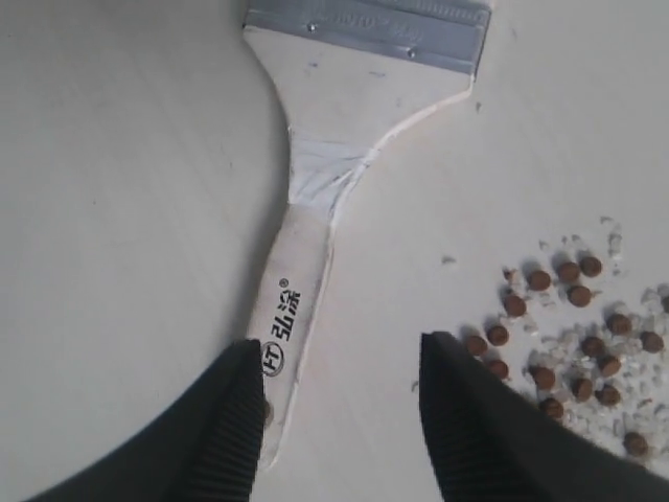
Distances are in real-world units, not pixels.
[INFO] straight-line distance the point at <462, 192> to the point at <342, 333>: 7.2 cm
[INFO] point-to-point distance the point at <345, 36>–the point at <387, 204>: 6.8 cm
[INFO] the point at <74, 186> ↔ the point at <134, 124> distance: 3.6 cm
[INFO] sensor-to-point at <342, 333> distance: 20.2 cm
